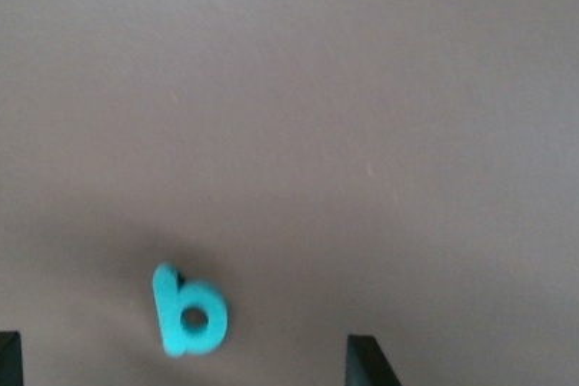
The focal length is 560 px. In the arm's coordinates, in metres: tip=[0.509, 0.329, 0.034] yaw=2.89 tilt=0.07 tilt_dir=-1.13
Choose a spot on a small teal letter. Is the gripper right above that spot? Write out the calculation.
Small teal letter: at (175, 295)
Where the gripper would land: (198, 306)
Offset right in the image ≈ -0.008 m
Offset up in the image ≈ 0.004 m
Image right, in the arm's axes = (cos(yaw), sin(yaw)) = (cos(2.89), sin(2.89)) = (-0.969, 0.249)
Image up, in the arm's axes = (-sin(yaw), cos(yaw)) = (-0.249, -0.969)
Move = offset right × image right + offset up × image up = -0.008 × (-0.969, 0.249) + 0.004 × (-0.249, -0.969) = (0.007, -0.006) m
Target = tip + move = (0.509, 0.329) + (0.007, -0.006) = (0.516, 0.323) m
Distance to move = √(0.007² + (-0.006)²) = 0.009 m
Lined up (within 0.02 m)? 0.009 < 0.02, so yes
